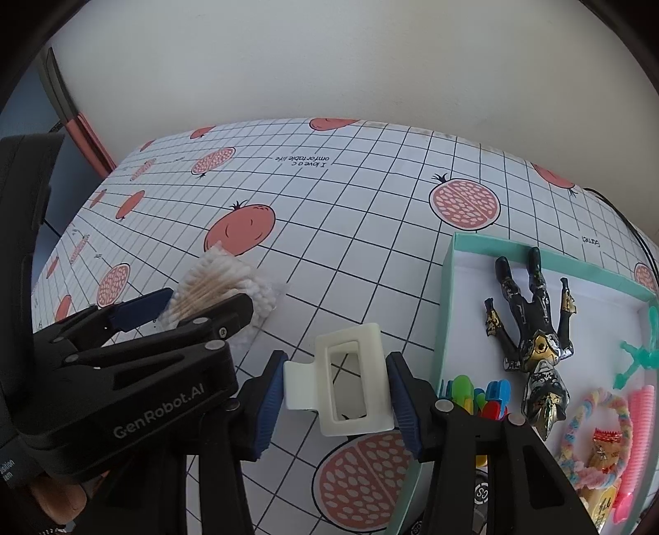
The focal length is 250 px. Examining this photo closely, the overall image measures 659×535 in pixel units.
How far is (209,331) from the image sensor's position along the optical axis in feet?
0.29

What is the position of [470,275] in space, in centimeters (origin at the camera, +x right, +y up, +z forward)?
(9.0, 1.0, 15.0)

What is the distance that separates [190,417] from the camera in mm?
63

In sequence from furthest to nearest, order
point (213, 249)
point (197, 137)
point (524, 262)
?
point (197, 137) > point (213, 249) > point (524, 262)

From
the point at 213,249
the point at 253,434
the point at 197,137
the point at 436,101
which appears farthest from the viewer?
the point at 197,137

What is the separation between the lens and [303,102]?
0.35 metres

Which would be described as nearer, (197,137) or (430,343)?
(430,343)

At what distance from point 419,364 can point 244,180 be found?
0.823ft

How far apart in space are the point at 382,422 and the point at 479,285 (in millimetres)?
106

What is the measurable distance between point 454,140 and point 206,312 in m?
0.30

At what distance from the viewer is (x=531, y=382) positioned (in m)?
0.09

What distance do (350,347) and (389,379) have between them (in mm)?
24

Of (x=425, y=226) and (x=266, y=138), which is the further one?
(x=266, y=138)

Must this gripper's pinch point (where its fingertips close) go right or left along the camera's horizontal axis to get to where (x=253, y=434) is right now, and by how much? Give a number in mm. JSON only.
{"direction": "left", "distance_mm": 26}

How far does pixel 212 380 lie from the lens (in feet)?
0.24

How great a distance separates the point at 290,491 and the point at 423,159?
0.30 m

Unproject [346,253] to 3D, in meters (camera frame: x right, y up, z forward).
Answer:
(0.009, 0.026, 0.179)

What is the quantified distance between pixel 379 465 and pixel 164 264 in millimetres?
248

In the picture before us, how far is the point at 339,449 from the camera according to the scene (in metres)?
0.12

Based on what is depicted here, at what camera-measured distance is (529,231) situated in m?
0.16

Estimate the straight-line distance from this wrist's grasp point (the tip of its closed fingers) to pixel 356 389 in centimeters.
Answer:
2.2

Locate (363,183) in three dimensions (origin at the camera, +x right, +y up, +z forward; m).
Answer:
(0.026, 0.097, 0.215)

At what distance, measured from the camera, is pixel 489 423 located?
0.07 metres

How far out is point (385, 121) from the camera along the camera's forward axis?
0.33 m

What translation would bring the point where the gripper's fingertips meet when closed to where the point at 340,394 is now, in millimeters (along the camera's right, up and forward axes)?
(3, -22, 4)

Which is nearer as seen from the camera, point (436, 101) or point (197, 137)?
point (436, 101)

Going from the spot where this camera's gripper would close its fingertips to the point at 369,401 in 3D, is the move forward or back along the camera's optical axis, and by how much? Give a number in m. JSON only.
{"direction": "back", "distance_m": 0.029}
